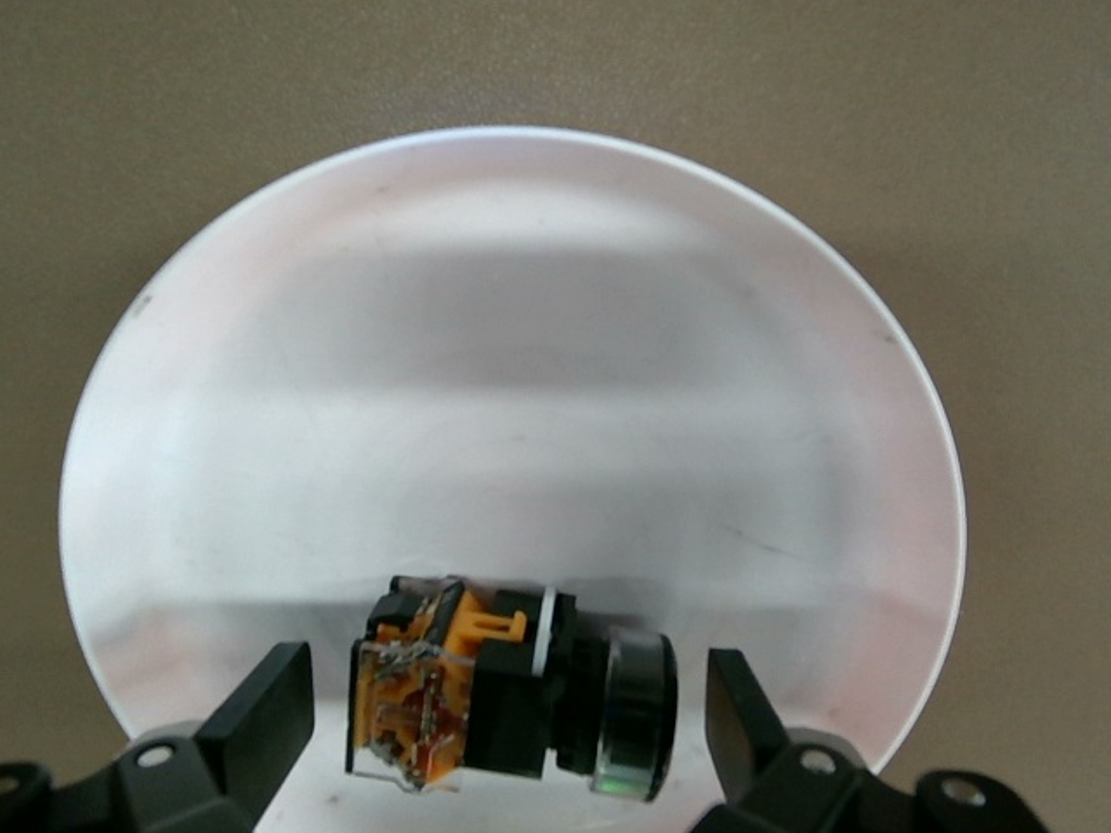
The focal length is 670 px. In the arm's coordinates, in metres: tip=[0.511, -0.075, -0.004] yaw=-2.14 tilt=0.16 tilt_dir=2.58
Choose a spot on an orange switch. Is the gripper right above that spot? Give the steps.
Orange switch: at (502, 686)
Where the gripper would land: (515, 663)
Offset right in the image ≈ -0.001 m
Offset up in the image ≈ 0.015 m (as if seen from straight overhead; perspective puts the point's pixel below the landing spot)
Image right, in the arm's axes = (cos(yaw), sin(yaw)) = (cos(-2.14), sin(-2.14)) = (-0.539, -0.842)
Image up, in the arm's axes = (-sin(yaw), cos(yaw)) = (0.842, -0.539)
Move = offset right × image right + offset up × image up = -0.001 × (-0.539, -0.842) + 0.015 × (0.842, -0.539) = (0.013, -0.007) m
Target = tip + move = (0.511, -0.075) + (0.013, -0.007) = (0.524, -0.082) m
Distance to move = √(0.013² + (-0.007)²) = 0.015 m
Lined up (within 0.02 m)? 0.015 < 0.02, so yes
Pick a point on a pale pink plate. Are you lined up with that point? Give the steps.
Pale pink plate: at (519, 347)
Where the gripper would land: (515, 663)
Offset right in the image ≈ 0.003 m
Offset up in the image ≈ 0.078 m
Image right, in the arm's axes = (cos(yaw), sin(yaw)) = (cos(-2.14), sin(-2.14)) = (-0.539, -0.842)
Image up, in the arm's axes = (-sin(yaw), cos(yaw)) = (0.842, -0.539)
Move = offset right × image right + offset up × image up = 0.003 × (-0.539, -0.842) + 0.078 × (0.842, -0.539) = (0.064, -0.045) m
Target = tip + move = (0.511, -0.075) + (0.064, -0.045) = (0.575, -0.120) m
Distance to move = √(0.064² + (-0.045)²) = 0.078 m
Lined up (within 0.02 m)? 0.078 ≥ 0.02, so no
